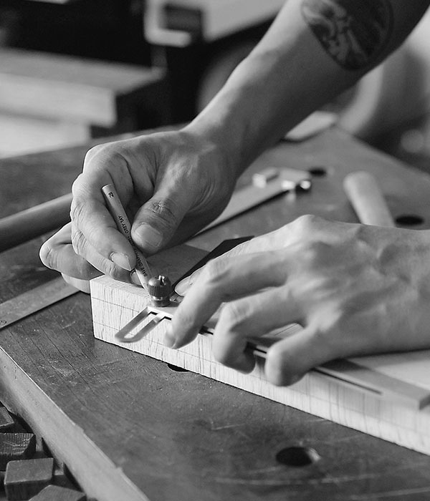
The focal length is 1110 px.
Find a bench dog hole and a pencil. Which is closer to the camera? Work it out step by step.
Bench dog hole: pixel (297, 456), depth ≈ 68.0 cm
Pencil: pixel (126, 231), depth ≈ 79.2 cm
Comparison: 68.0 < 79.2
Closer: bench dog hole
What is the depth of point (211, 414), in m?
0.709
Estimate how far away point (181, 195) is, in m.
0.831
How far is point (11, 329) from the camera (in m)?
0.811
